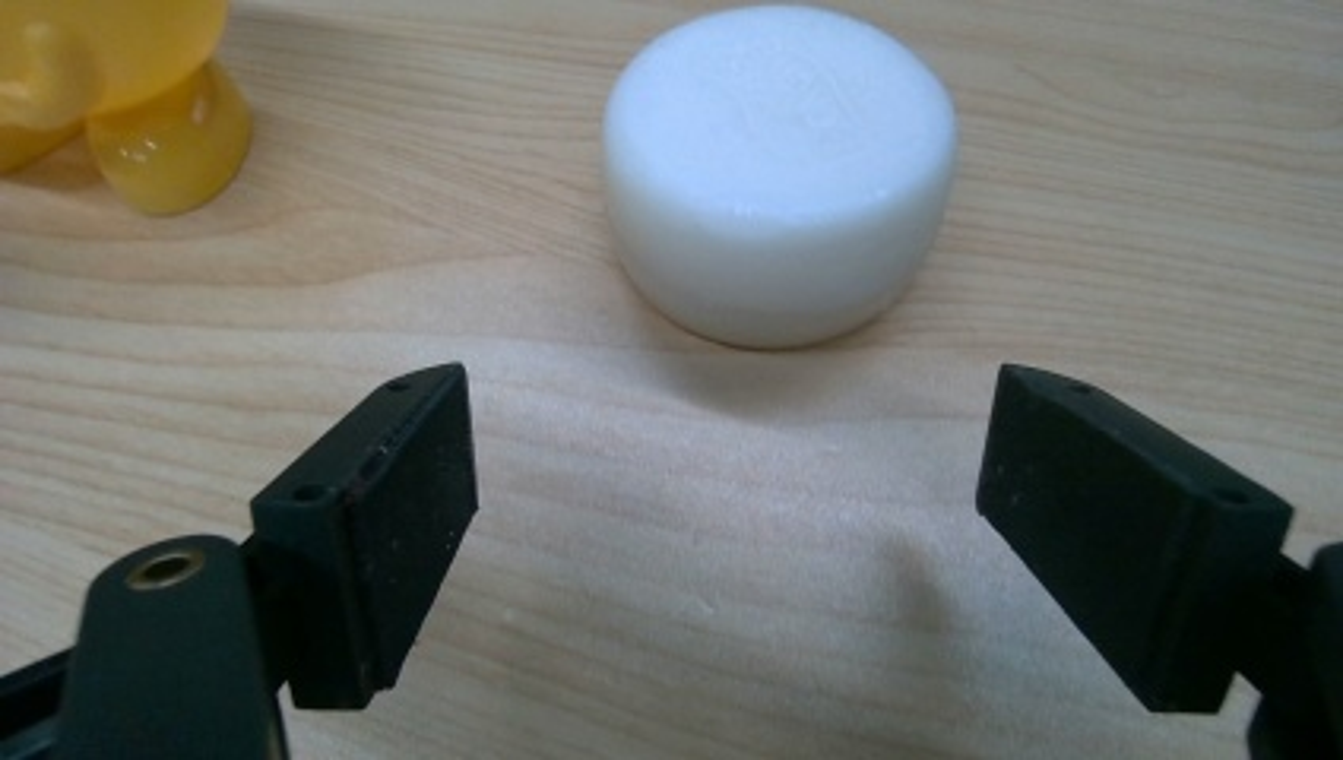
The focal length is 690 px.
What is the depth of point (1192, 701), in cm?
6.6
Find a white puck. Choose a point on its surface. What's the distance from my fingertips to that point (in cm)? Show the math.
Where the fingertips would meet: at (724, 419), depth: about 11.2 cm
White puck: at (777, 169), depth: about 11.3 cm
Ahead = object depth - fingertip depth = 11.3 - 11.2 = 0.1 cm
Right of the fingertips: about 0.9 cm
Down from the fingertips: about -4.1 cm
Distance = sqrt(ahead^2 + right^2 + down^2) = sqrt(0.1^2 + 0.9^2 + (-4.1)^2) = 4.2 cm
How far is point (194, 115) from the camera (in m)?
0.16
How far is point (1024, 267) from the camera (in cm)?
14.6
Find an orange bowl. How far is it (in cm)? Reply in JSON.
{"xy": [112, 87], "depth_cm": 13.6}
